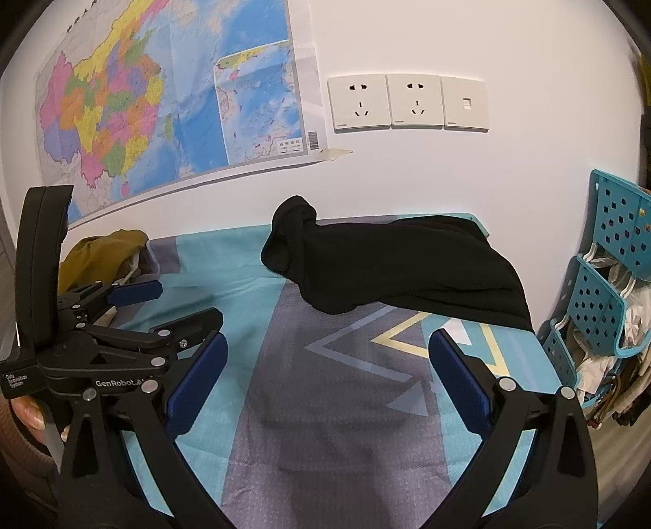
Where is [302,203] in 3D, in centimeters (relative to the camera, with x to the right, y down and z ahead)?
(-4.1, -10.3, 40.2)

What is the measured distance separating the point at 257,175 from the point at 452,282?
364mm

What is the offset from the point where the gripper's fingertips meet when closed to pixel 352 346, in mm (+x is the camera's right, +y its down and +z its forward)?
(27, 52, 138)

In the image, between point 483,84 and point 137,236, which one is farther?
point 137,236

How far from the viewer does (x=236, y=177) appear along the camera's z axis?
1.402 feet

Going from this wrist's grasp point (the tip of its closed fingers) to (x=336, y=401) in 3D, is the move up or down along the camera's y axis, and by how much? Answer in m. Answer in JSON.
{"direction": "down", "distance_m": 0.090}

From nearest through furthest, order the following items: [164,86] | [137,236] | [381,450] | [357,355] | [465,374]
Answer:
1. [465,374]
2. [381,450]
3. [357,355]
4. [164,86]
5. [137,236]

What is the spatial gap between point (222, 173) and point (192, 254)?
19.1cm

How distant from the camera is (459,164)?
1.245 ft

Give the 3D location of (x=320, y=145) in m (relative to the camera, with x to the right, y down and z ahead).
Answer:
(-0.011, -0.204, 0.389)

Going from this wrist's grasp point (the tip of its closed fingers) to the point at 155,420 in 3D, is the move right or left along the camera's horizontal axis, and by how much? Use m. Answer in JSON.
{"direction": "left", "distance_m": 0.050}

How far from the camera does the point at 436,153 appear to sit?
0.376 metres

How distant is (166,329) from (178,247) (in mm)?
447

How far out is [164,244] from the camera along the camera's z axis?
1.648 feet

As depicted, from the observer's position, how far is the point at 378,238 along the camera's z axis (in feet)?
1.168

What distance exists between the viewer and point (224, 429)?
19.1cm

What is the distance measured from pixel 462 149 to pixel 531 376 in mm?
371

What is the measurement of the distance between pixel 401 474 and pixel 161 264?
614mm

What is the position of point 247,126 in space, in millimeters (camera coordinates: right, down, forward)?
(-140, -243, 375)

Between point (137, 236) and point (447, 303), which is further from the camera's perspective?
point (137, 236)

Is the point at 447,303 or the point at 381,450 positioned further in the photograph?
the point at 447,303

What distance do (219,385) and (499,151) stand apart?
1.865ft

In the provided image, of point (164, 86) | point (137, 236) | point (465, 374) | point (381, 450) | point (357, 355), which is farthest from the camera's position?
point (137, 236)

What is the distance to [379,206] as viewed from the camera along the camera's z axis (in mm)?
438

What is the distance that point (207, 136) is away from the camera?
38.3 centimetres

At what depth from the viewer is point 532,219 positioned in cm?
40.6

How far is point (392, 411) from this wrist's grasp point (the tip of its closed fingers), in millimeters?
126
